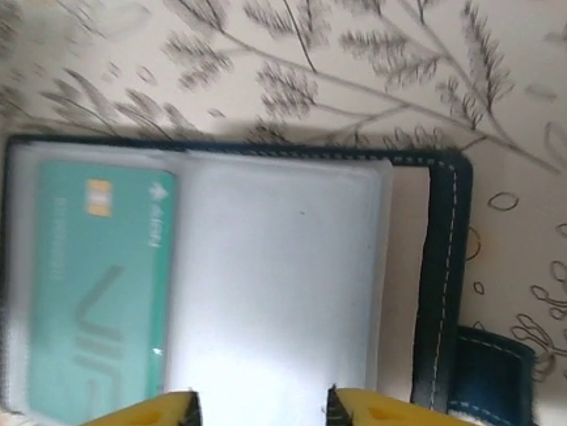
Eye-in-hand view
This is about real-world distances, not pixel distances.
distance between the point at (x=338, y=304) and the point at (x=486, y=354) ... 0.037 m
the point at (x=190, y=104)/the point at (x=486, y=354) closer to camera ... the point at (x=486, y=354)
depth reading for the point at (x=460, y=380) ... 0.127 m
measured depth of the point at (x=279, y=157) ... 0.139 m
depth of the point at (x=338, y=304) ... 0.128 m
